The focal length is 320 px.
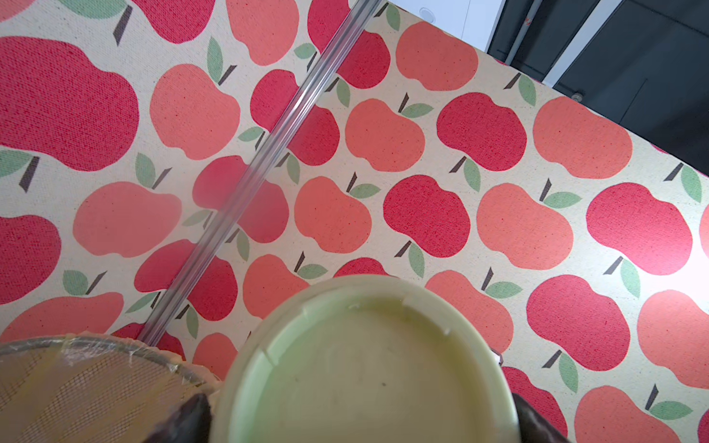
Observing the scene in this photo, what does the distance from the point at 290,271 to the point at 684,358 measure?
76.8cm

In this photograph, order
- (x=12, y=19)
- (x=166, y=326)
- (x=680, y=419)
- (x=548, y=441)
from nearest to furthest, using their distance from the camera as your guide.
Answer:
(x=548, y=441) → (x=12, y=19) → (x=680, y=419) → (x=166, y=326)

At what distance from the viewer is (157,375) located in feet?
1.02

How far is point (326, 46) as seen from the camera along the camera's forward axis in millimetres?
755

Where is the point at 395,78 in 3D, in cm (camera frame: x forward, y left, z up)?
(74.3, -9.4, 30.7)

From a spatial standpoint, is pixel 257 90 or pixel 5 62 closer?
pixel 5 62

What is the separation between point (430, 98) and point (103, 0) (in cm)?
57.4

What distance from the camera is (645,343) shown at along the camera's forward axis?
0.59 meters

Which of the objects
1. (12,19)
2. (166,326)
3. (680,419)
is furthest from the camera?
(166,326)

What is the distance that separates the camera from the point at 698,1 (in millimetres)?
2197

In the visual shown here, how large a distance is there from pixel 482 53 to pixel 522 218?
0.35 metres

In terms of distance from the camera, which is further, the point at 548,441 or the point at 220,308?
the point at 220,308

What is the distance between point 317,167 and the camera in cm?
74.8

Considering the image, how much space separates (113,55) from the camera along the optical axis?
40.7 centimetres

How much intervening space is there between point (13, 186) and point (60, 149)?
62 millimetres

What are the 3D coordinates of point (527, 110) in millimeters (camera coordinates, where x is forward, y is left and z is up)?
(676, -363, 217)

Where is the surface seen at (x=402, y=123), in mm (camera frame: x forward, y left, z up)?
(724, -107, 205)

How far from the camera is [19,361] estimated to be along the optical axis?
23.7 cm

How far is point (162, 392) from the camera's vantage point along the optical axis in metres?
0.31

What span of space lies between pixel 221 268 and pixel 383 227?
1.271ft

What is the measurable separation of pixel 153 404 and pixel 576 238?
71.6 cm

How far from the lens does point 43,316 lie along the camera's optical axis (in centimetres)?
50.2
